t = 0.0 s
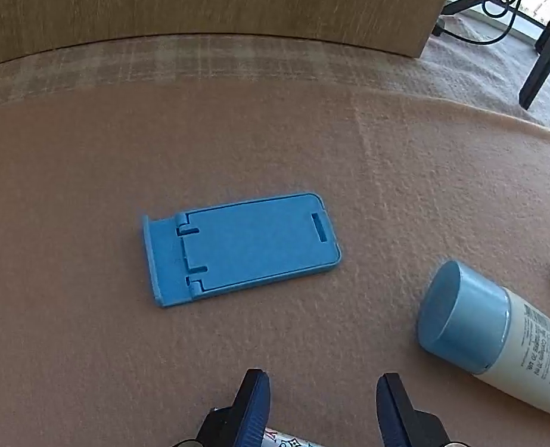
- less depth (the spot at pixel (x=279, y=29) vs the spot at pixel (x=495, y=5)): the spot at pixel (x=279, y=29)
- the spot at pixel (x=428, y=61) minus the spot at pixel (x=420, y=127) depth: 4.8 cm
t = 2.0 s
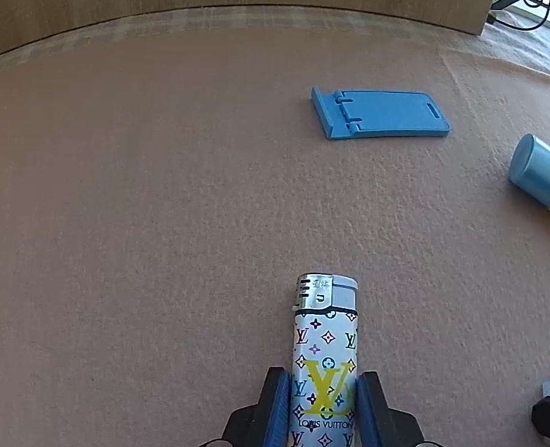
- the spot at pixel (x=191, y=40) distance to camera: 24.1 cm
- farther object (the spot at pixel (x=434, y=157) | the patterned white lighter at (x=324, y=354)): the spot at pixel (x=434, y=157)
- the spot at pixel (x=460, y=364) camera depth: 12.5 cm
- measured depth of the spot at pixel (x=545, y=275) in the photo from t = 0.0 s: 17.5 cm
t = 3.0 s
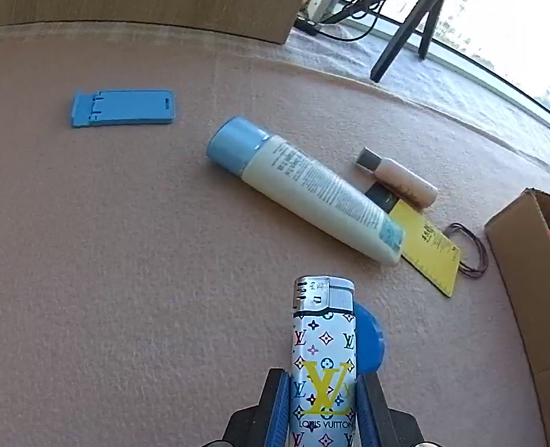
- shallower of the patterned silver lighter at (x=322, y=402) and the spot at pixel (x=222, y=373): the patterned silver lighter at (x=322, y=402)
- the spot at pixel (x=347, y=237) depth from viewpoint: 22.4 cm
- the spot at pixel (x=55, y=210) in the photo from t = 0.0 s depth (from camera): 14.4 cm
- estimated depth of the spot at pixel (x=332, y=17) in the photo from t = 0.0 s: 21.9 cm
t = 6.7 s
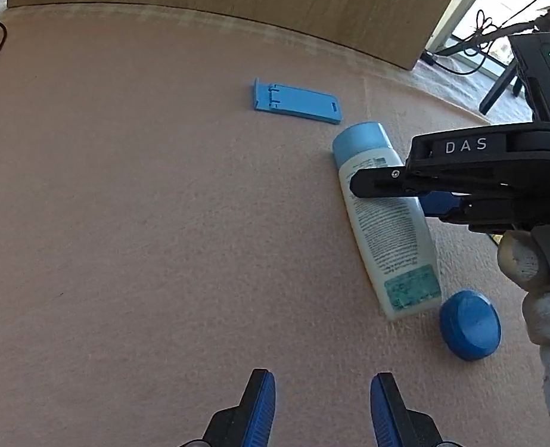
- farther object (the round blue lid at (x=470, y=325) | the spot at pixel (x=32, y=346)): the round blue lid at (x=470, y=325)
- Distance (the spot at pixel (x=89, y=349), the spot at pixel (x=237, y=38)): 32.5 cm
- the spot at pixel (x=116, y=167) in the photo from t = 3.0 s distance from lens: 22.0 cm
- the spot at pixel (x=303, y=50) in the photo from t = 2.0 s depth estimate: 23.5 cm
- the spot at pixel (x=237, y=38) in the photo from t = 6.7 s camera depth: 35.4 cm
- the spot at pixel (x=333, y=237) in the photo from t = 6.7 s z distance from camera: 23.7 cm
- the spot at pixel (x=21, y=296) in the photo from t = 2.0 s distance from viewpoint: 13.5 cm
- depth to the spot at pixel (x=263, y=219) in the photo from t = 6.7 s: 23.0 cm
